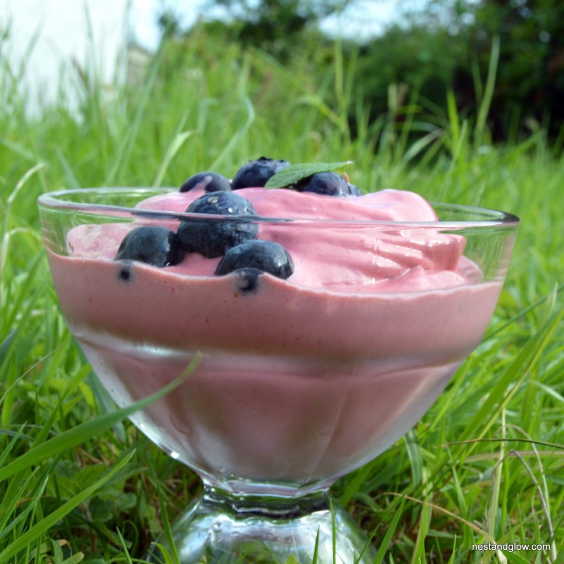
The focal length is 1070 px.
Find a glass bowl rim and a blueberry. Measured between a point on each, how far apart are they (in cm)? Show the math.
Glass bowl rim: at (121, 210), depth ≈ 22.4 cm
Blueberry: at (217, 228), depth ≈ 21.7 cm
Difference across the image ≈ 2.1 cm
Depth difference = 22.4 - 21.7 = 0.7 cm
Total distance = sqrt(difference across the image^2 + depth difference^2) = sqrt(2.1^2 + 0.7^2) = 2.2 cm
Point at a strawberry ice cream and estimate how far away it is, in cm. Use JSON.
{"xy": [282, 333], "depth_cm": 21.8}
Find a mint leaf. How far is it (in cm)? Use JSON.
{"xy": [302, 173], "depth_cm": 25.7}
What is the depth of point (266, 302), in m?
0.216
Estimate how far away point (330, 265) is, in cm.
22.1
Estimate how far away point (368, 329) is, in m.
0.222
